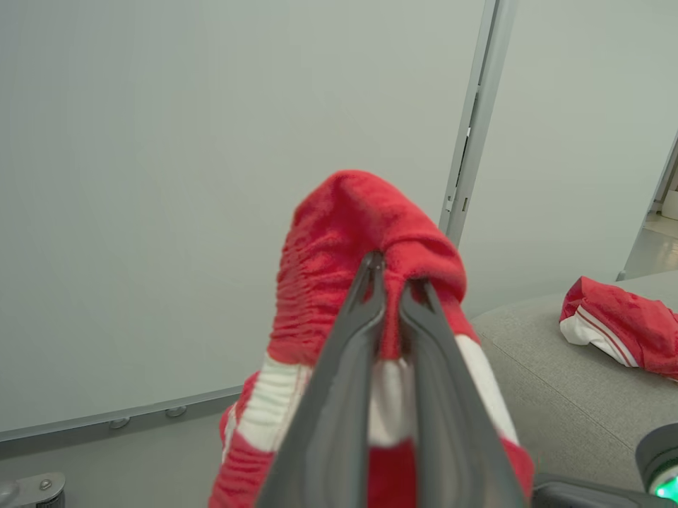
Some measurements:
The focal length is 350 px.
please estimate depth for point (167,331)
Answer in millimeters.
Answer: 641 millimeters
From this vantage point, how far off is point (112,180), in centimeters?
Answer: 51.8 centimeters
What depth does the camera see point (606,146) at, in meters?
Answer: 0.940 meters
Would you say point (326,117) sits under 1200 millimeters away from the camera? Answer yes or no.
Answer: Yes
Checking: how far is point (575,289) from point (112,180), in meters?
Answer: 0.723 meters
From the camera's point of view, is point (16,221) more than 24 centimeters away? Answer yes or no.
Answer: Yes
